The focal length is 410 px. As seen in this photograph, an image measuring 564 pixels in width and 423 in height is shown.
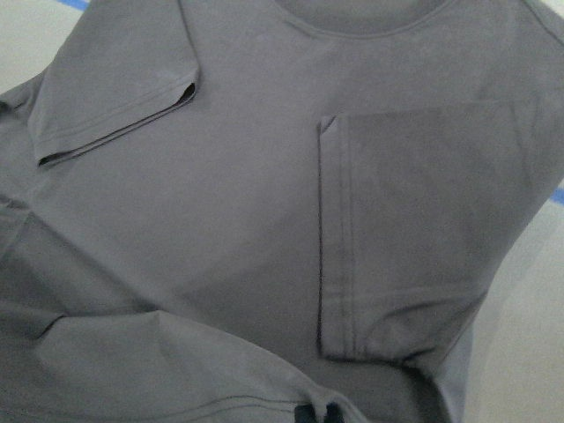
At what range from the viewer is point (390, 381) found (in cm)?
27.0

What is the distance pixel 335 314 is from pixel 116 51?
1.005ft

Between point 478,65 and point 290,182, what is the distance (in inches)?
6.39

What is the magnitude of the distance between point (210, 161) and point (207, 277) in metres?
0.093

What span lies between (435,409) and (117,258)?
0.850 feet

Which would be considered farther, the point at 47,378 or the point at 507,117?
the point at 47,378

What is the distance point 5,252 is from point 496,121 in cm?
41.2

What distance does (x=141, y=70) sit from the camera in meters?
0.367

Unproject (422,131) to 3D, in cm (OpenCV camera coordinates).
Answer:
(10.1, -5.7, 29.5)

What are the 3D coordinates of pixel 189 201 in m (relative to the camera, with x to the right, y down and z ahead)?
(-0.076, -0.007, 0.329)

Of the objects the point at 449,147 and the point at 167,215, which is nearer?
the point at 449,147

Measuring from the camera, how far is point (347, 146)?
30.7cm

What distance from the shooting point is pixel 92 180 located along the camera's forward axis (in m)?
0.355

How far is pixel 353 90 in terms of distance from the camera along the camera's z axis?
1.038 feet

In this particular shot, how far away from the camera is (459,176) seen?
0.930 ft

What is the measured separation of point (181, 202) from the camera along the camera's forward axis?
331mm

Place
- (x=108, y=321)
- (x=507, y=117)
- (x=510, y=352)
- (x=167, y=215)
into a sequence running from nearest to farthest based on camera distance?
(x=510, y=352)
(x=507, y=117)
(x=108, y=321)
(x=167, y=215)

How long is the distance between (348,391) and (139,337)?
0.151 m

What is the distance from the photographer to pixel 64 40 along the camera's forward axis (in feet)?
1.311

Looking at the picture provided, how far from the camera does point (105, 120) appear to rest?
36.6cm

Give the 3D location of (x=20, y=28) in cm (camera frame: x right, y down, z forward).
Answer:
(-27.0, -18.7, 41.6)

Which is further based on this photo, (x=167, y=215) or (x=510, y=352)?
(x=167, y=215)

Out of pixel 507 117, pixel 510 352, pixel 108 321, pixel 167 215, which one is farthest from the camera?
pixel 167 215
